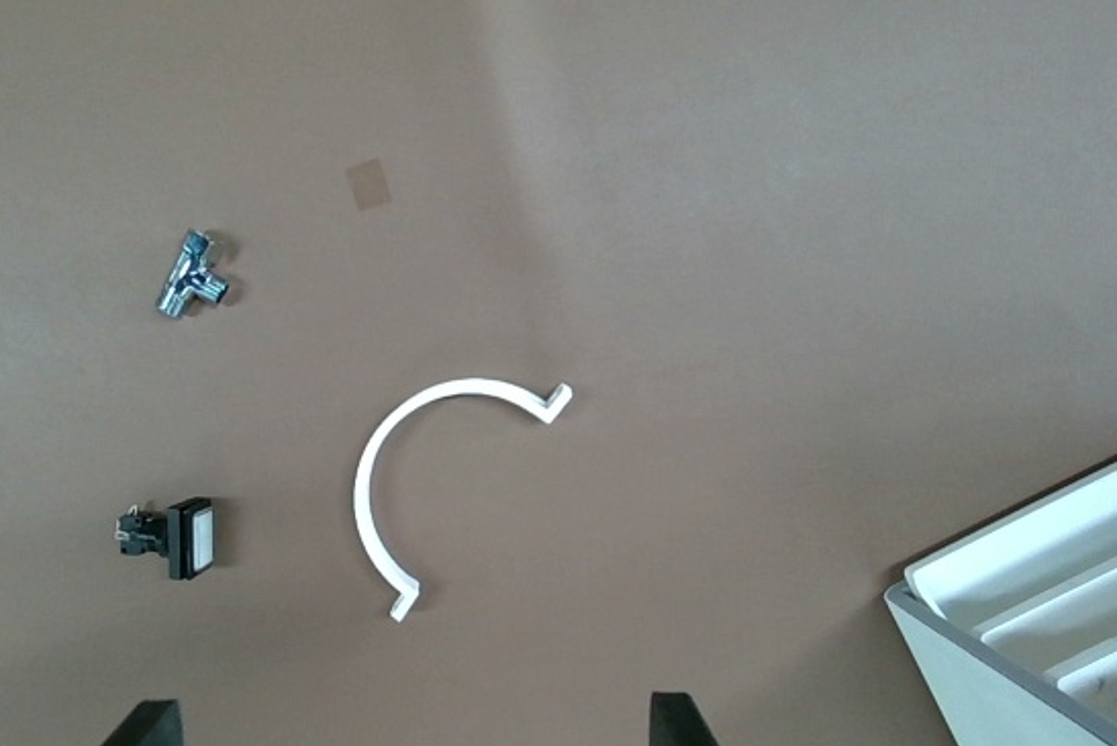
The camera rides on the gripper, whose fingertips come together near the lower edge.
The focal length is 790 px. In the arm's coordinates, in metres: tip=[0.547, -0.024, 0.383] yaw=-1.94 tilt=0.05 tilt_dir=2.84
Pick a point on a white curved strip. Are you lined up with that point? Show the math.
White curved strip: pixel (542, 409)
Spot straight below the gripper: (453, 426)
Error right in the picture ≈ 0.060 m
Error up in the picture ≈ 0.013 m
Picture right, in the arm's axes = (cos(yaw), sin(yaw)) = (cos(-1.94), sin(-1.94)) = (-0.361, -0.933)
Picture up, in the arm's axes = (-sin(yaw), cos(yaw)) = (0.933, -0.361)
Move = error right × picture right + error up × picture up = 0.060 × (-0.361, -0.933) + 0.013 × (0.933, -0.361) = (-0.010, -0.061) m
Target = tip + move = (0.547, -0.024) + (-0.010, -0.061) = (0.537, -0.085) m
Length of the move = √((-0.010)² + (-0.061)²) = 0.062 m
Lined up (within 0.02 m)? 0.062 ≥ 0.02, so no
